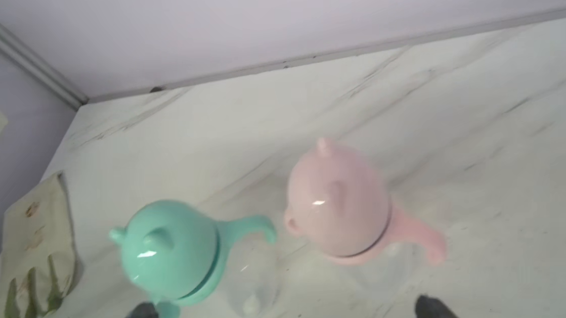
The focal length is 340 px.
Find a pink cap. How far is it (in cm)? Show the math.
Pixel: (343, 212)
Endpoints: (326, 255), (387, 194)
Apparent size = √((387 - 326)² + (255 - 194)²) = 86 px
Physical size ≈ 5.5 cm
Depth = focal length · physical size / apparent size = 340 · 5.5 / 86 = 21.7 cm
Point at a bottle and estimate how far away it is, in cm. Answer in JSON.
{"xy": [191, 256], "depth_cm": 25.4}
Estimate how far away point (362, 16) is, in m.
0.502
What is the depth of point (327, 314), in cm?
34.3
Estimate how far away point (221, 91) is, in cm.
59.5
